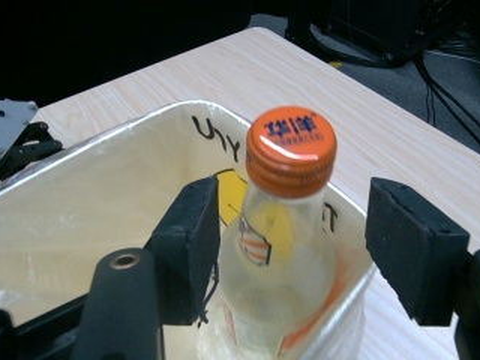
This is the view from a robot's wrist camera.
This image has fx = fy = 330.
Query: I want the one farther from the camera, the bottle seen at (278, 258) or the cream square bin seen at (81, 206).
Result: the cream square bin
